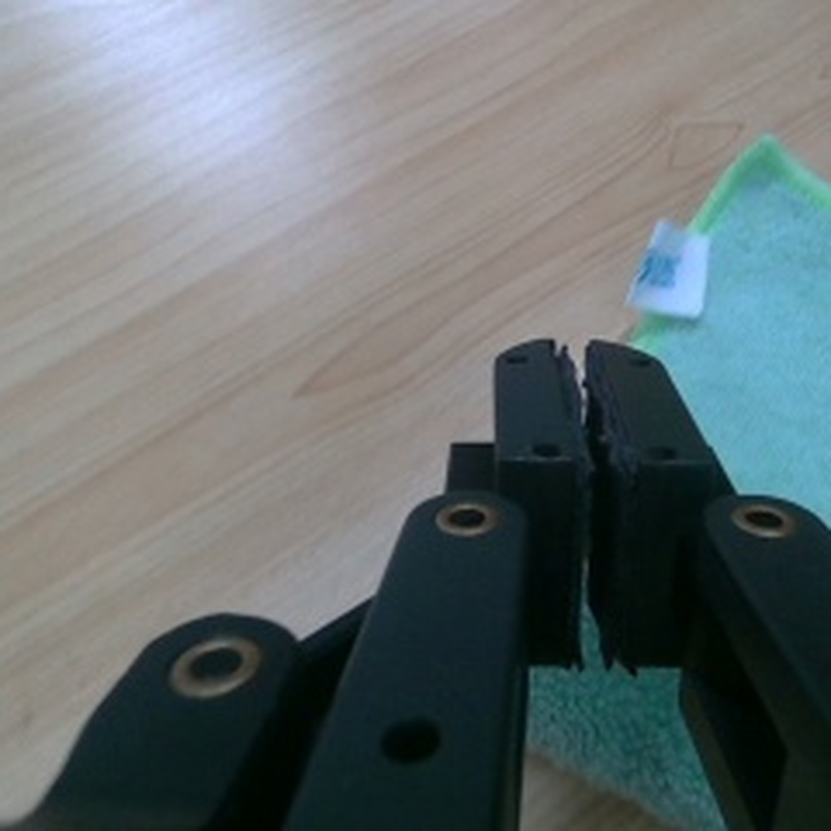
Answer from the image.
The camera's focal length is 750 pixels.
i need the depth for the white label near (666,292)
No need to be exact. 20 cm
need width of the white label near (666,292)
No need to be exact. 2 cm
